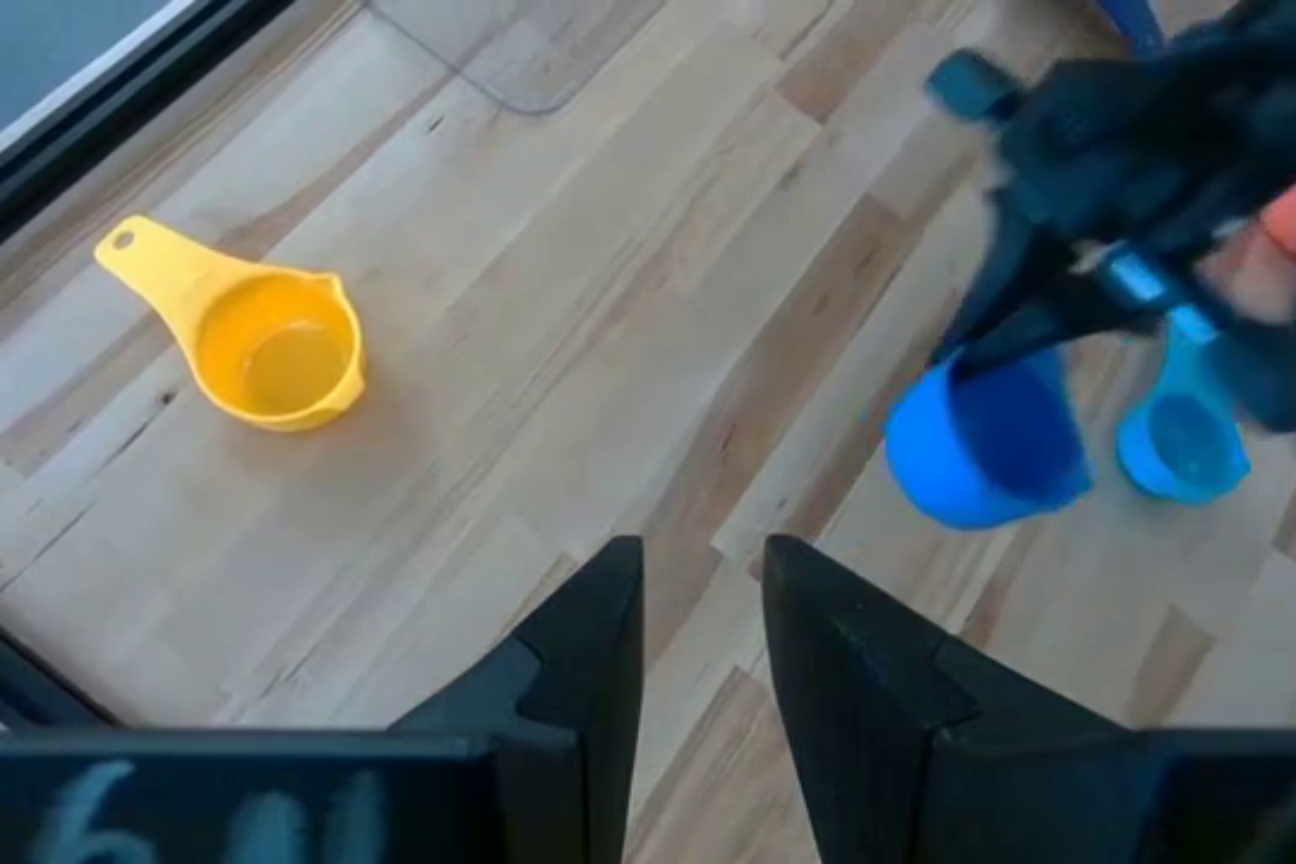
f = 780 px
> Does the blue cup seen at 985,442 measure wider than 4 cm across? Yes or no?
Yes.
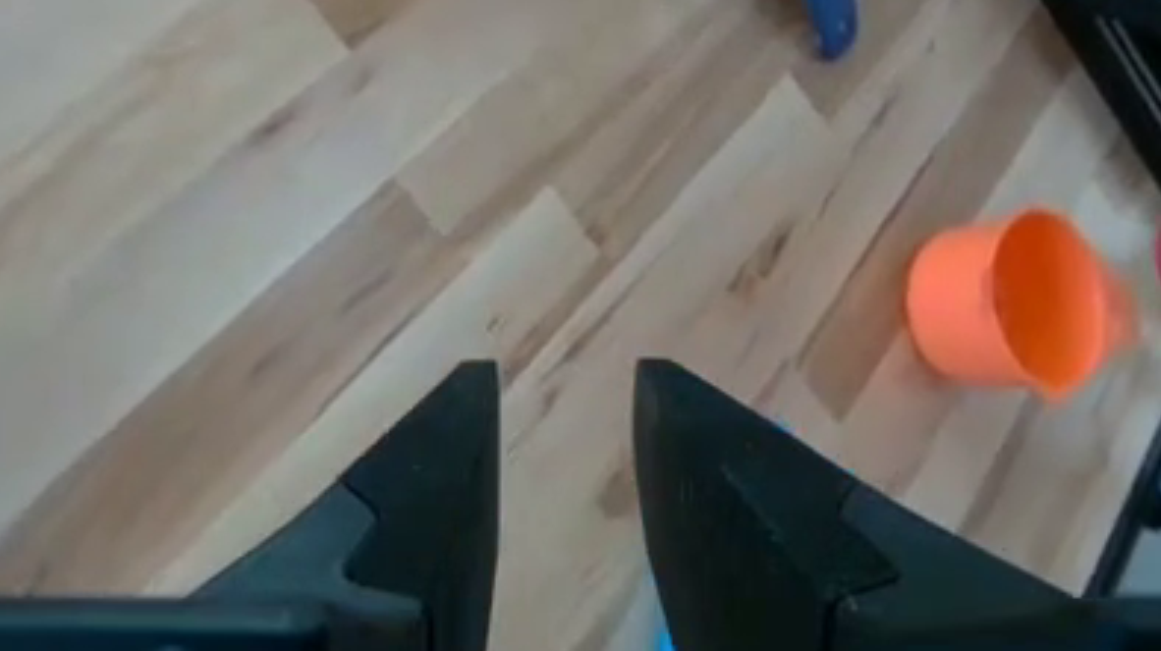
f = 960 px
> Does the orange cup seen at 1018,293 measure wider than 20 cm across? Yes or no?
No.
